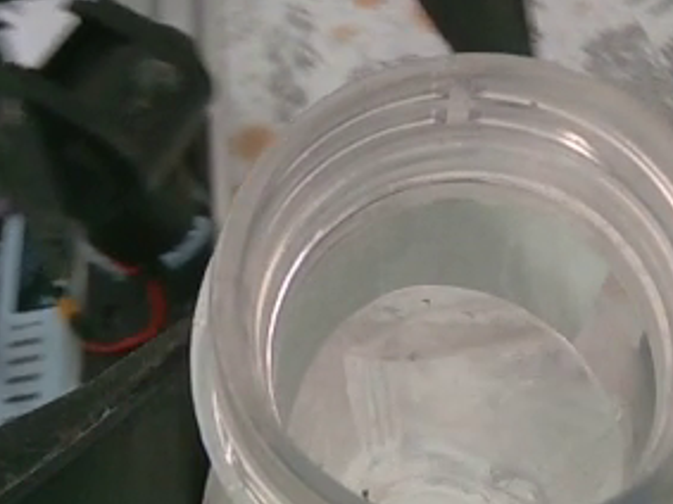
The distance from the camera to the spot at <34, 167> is 0.171m.
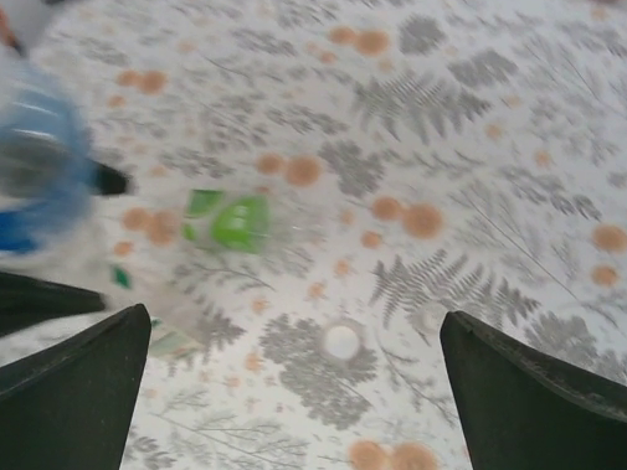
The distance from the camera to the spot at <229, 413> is 0.469m.
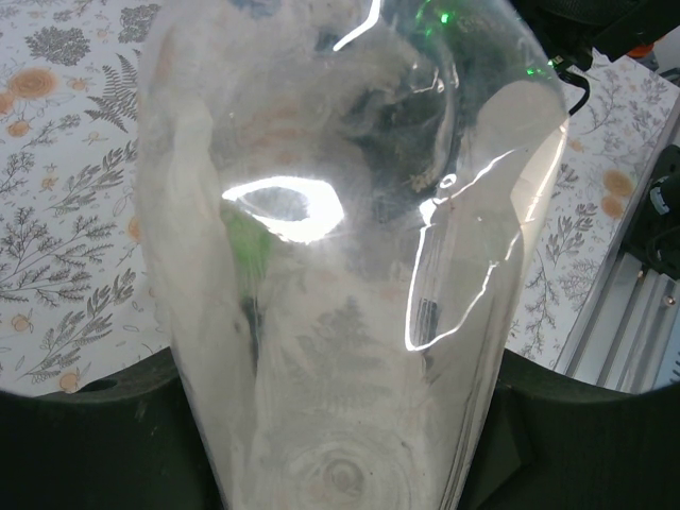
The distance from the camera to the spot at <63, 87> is 0.421m.
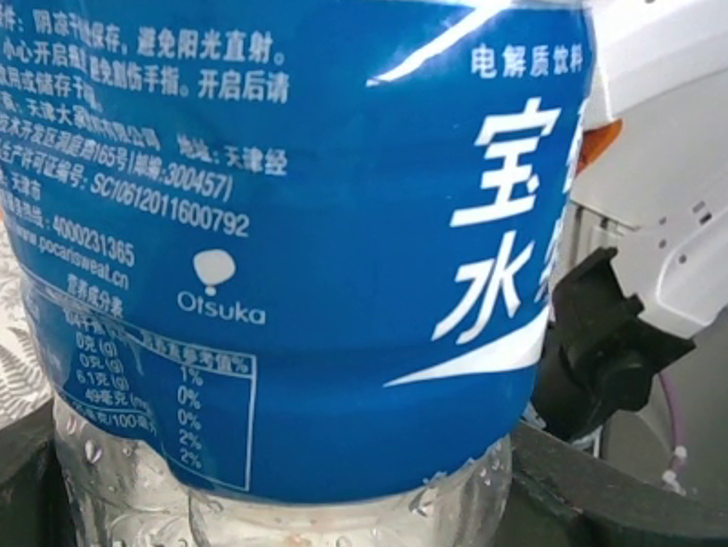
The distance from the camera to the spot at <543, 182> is 0.069m.
